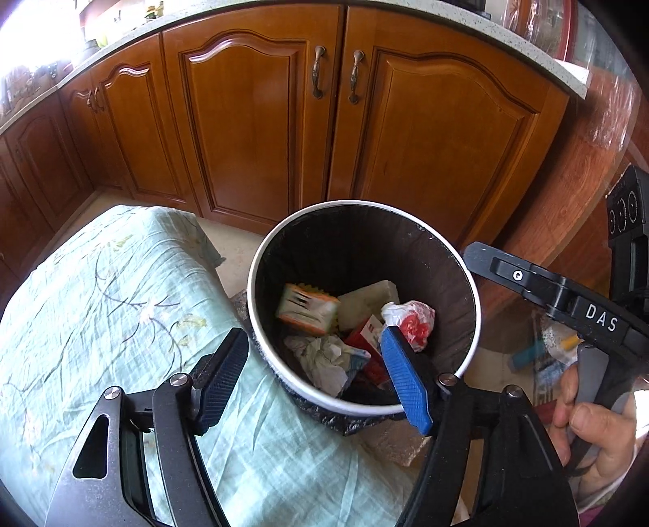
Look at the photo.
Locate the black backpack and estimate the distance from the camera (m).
I don't see any black backpack in this image.

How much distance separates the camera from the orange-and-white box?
around 0.222 meters

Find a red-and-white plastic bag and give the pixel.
<411, 322>

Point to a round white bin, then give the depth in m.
<259, 324>, 0.164 meters

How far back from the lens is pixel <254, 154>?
around 0.581 meters

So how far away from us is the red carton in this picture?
around 0.242 meters

